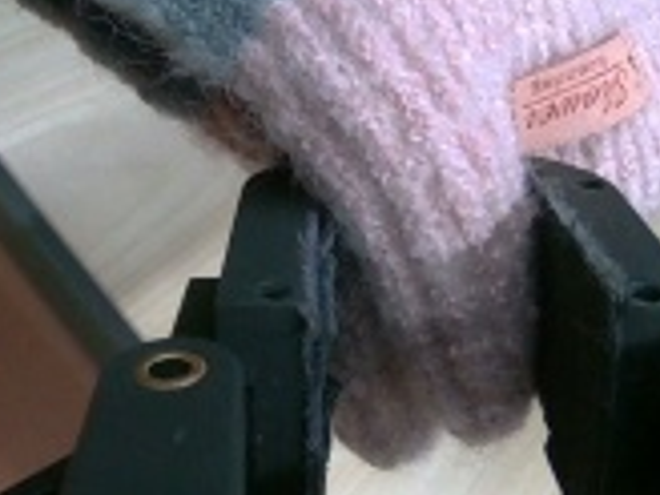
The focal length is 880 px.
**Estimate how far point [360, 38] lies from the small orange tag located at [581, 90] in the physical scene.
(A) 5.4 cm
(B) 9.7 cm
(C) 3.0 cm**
(C)

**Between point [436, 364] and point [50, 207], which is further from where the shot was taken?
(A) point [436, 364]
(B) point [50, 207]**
(B)

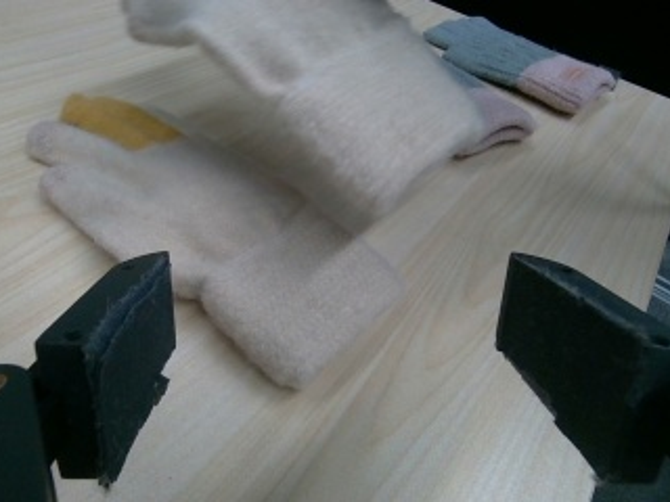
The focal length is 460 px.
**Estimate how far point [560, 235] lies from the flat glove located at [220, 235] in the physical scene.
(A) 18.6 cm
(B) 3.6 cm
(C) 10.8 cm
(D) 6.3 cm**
(A)

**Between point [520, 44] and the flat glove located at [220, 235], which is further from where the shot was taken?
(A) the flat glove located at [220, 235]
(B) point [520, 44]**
(B)

